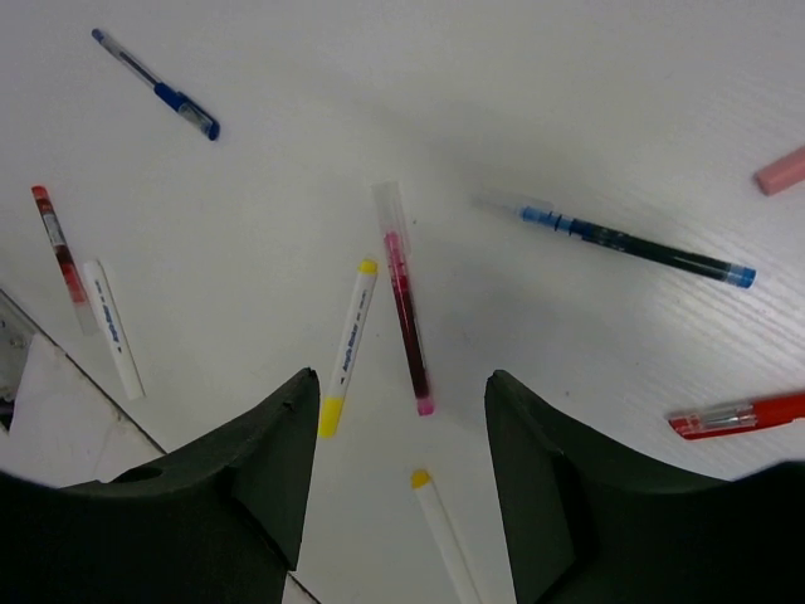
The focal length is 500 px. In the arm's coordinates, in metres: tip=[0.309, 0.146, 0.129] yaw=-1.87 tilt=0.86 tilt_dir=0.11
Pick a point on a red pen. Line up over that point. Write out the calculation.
Red pen: pixel (761, 414)
Where the gripper would land: (512, 326)
Offset right in the image: about 0.119 m
Offset up in the image: about -0.036 m
Image right, in the arm's axes = (cos(yaw), sin(yaw)) = (cos(-1.87), sin(-1.87)) = (-0.295, -0.956)
Image up, in the arm's axes = (-sin(yaw), cos(yaw)) = (0.956, -0.295)
Move = offset right * image right + offset up * image up = 0.119 * (-0.295, -0.956) + (-0.036) * (0.956, -0.295) = (-0.070, -0.103) m
New position = tip + move = (0.309, 0.146) + (-0.070, -0.103) = (0.239, 0.043) m
Length of the move = sqrt((-0.070)^2 + (-0.103)^2) = 0.125 m
Already lined up (within 0.02 m)? 0.125 >= 0.02, so no
